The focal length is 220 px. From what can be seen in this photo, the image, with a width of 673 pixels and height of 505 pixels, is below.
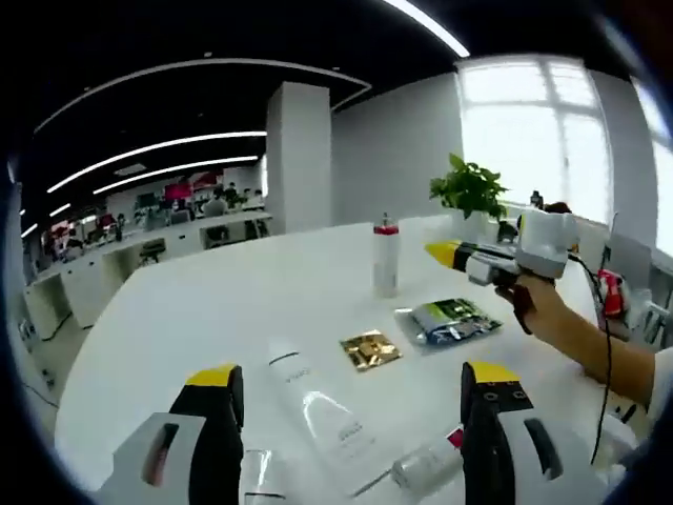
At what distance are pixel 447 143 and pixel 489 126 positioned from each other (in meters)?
0.57

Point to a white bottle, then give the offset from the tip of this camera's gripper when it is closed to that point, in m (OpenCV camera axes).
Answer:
(386,256), offset (0.074, -0.066, 0.275)

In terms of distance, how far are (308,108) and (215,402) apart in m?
3.22

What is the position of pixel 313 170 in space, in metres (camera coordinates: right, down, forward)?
(-0.434, -1.242, 2.743)

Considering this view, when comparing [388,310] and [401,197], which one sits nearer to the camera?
[388,310]

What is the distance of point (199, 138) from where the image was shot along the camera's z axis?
3.20 m

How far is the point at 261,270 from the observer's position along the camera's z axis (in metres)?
0.58

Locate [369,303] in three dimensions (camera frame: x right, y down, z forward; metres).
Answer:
(0.042, 0.070, 0.403)

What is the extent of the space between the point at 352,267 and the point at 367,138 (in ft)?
10.64

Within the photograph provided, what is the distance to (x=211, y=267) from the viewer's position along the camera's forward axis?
0.62 m

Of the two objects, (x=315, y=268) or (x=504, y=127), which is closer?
(x=315, y=268)

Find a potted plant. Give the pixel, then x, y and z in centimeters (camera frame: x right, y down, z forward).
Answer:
(469, 189), at (51.7, -31.6, 79.9)

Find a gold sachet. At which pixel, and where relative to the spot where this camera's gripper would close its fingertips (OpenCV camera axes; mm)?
[367, 348], offset (30, 61, 158)

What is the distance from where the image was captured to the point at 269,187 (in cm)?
297.1

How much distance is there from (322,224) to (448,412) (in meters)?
2.97

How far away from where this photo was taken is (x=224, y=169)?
4.28m

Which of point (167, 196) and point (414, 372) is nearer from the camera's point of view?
point (414, 372)

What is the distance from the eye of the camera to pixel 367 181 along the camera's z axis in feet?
10.94

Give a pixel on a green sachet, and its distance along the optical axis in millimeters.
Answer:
(453, 319), 324 millimeters

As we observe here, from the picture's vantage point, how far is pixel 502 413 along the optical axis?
0.167 feet

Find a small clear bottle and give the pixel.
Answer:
(427,463)

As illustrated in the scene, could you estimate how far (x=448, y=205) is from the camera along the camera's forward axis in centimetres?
91.3

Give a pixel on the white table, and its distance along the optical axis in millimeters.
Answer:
(210, 317), 351 millimeters
